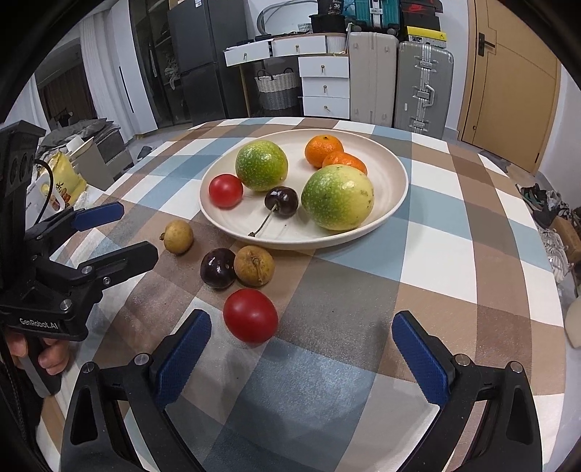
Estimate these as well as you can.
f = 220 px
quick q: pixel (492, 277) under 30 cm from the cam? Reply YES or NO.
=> YES
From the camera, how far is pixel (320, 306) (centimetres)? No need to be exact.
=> 14 cm
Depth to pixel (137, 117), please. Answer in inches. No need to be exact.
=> 80 in
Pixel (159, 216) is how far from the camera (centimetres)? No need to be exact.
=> 21 cm
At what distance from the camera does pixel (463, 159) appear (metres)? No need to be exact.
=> 0.25 m
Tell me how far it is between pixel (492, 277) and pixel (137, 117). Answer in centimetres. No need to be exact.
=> 362 cm
